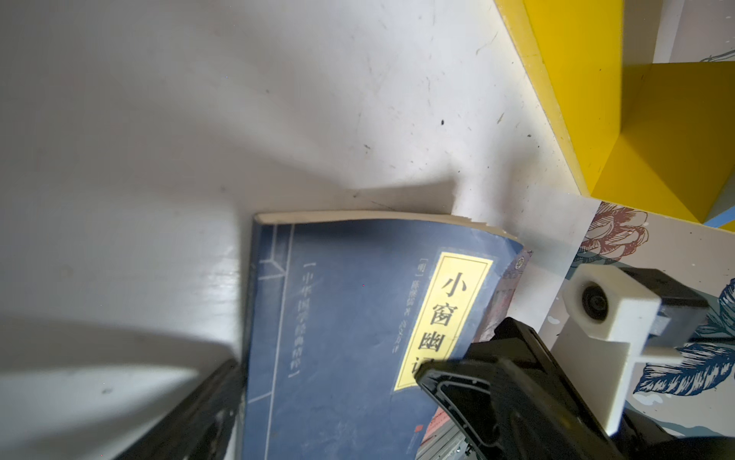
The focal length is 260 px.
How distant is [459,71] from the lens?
11.9cm

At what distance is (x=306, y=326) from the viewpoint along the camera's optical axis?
10.0 centimetres

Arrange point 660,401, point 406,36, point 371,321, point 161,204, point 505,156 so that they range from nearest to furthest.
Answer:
point 161,204
point 406,36
point 371,321
point 505,156
point 660,401

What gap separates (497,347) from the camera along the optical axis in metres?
0.18

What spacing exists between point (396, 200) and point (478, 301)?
0.08 meters

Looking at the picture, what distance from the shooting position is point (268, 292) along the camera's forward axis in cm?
8.6

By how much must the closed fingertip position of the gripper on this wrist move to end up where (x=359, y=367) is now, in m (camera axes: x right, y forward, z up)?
(-0.003, 0.035, -0.016)

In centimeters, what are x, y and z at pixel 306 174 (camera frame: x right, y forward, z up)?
(-2.0, 8.8, 1.6)

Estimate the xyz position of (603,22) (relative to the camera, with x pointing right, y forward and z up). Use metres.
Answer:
(0.182, 0.197, 0.144)

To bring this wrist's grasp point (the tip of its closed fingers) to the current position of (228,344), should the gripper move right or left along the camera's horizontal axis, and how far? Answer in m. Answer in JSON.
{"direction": "left", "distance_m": 0.048}

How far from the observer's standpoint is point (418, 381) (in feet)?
0.53

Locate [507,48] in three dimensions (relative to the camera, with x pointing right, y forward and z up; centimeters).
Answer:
(7.7, 14.0, 8.9)

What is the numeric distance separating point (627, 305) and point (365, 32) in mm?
167

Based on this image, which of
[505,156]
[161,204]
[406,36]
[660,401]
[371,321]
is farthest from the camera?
[660,401]

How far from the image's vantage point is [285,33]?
69 millimetres

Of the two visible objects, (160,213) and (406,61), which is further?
(406,61)

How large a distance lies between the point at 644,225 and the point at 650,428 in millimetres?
647

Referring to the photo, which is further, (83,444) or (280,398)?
(280,398)

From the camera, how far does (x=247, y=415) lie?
0.327ft

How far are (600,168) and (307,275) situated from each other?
50.3 centimetres

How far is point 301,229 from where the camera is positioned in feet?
0.28

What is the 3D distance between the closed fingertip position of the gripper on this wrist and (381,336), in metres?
0.04

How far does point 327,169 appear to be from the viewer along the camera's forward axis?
0.09m

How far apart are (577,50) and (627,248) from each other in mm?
691

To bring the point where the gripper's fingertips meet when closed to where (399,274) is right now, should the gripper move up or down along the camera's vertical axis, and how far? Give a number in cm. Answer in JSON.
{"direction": "up", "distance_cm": 3.0}

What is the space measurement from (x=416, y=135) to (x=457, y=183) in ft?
0.17

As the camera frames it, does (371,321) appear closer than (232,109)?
No
